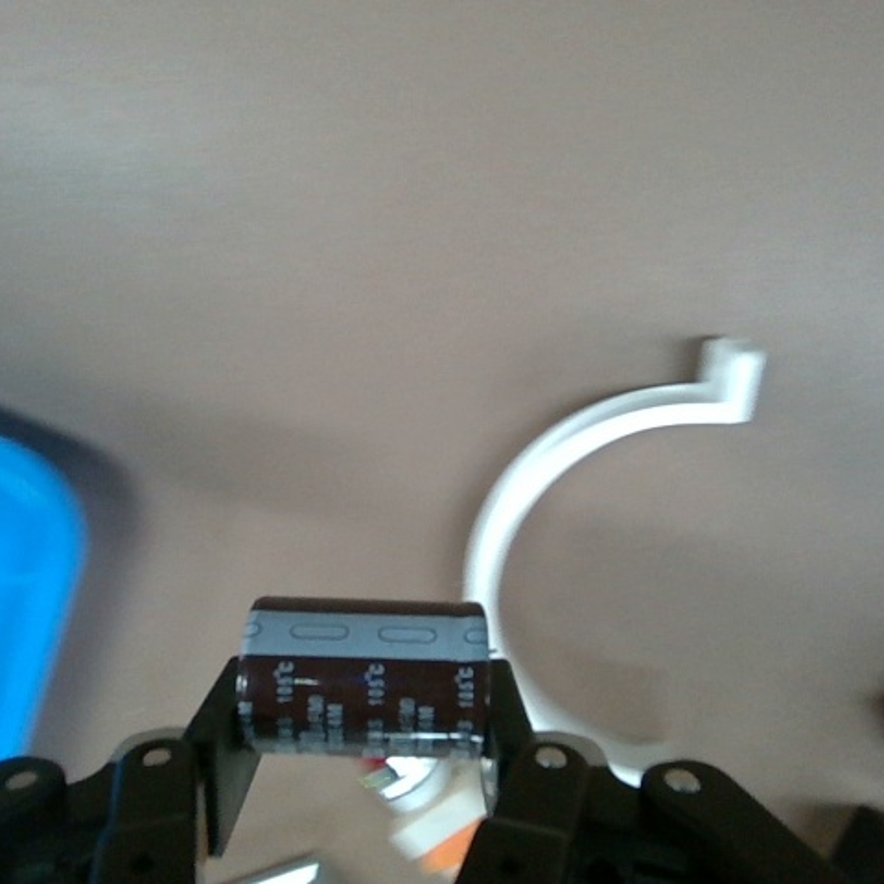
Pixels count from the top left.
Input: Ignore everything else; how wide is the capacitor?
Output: About 3.0 centimetres, judging by the image.
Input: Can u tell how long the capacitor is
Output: 4.7 centimetres, roughly.
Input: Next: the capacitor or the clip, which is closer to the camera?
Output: That's the capacitor.
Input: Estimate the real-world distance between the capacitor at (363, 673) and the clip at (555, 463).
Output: About 13.8 centimetres apart.
